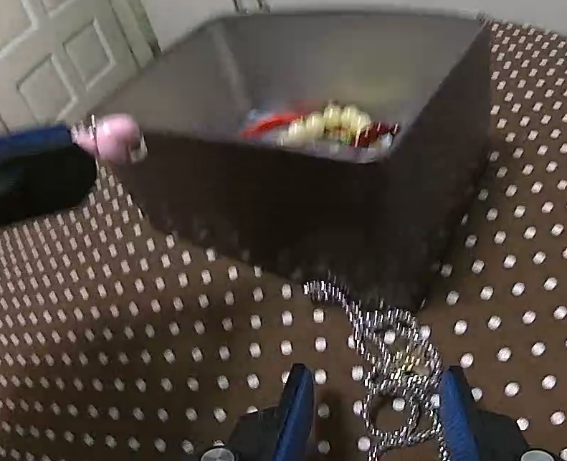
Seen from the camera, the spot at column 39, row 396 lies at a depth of 0.169 meters.
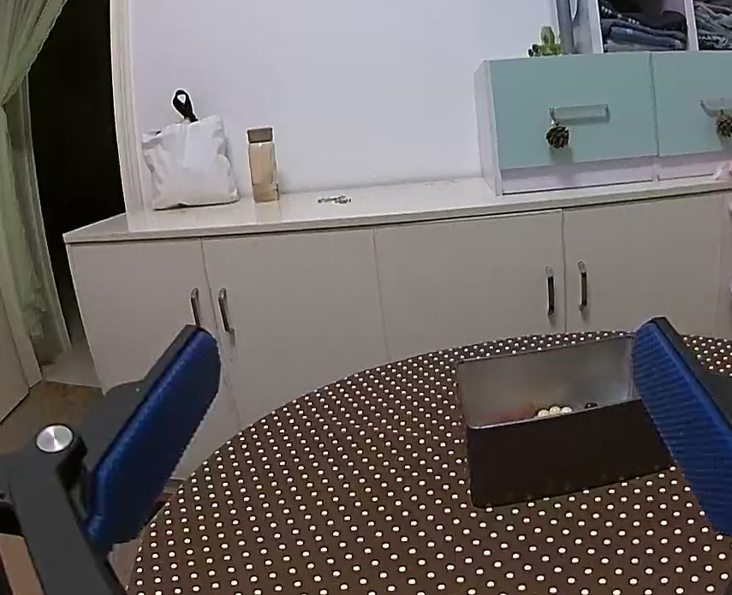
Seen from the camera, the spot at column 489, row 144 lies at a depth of 1.123 meters.
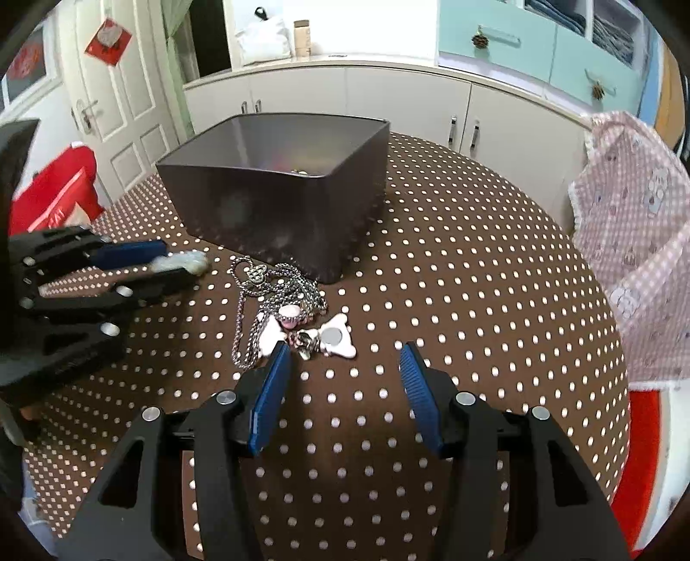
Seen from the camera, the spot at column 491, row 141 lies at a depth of 0.622 meters.
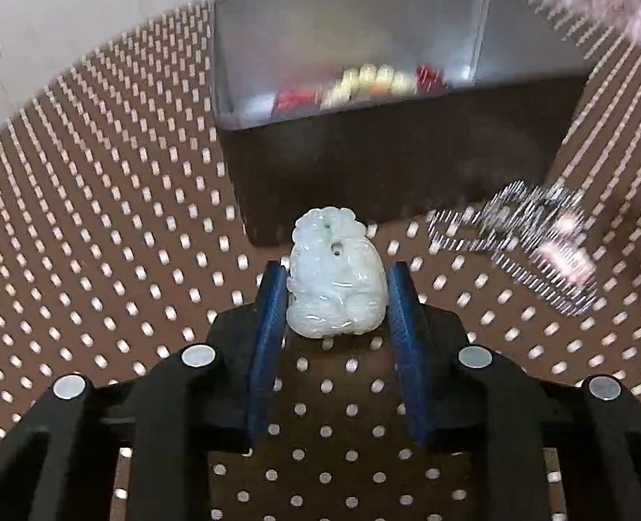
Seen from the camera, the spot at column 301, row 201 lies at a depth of 0.153 meters.
